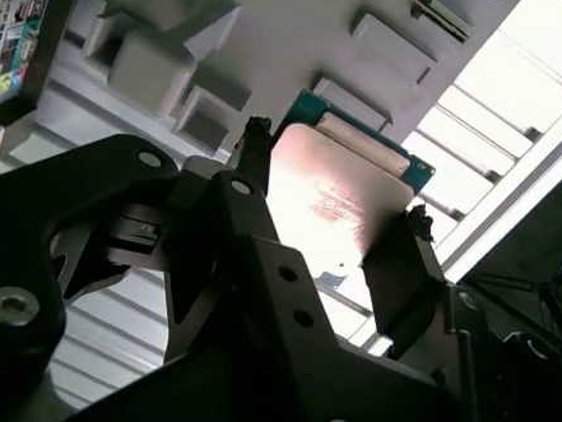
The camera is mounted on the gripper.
<question>The surface at 166,258 is how far from the camera? Round it.</question>
<answer>about 0.11 meters</answer>
<question>Quick one: depth of the surface at 317,343? Round it.</question>
<answer>about 0.07 meters</answer>
<question>How far is the surface at 495,181 from the cpu at 325,198? Round it.</question>
<answer>about 0.28 meters</answer>
<question>What is the depth value of the cpu at 325,198? Round it.</question>
<answer>about 0.14 meters</answer>
<question>Which has the lower depth value, the surface at 495,181 or the surface at 136,399?</question>
<answer>the surface at 136,399</answer>
<question>Distance of the surface at 191,83 from the lens? Round it.</question>
<answer>about 0.35 meters</answer>
<question>Find out if the surface at 33,209 is farther than 0.05 meters from the camera</question>
<answer>yes</answer>
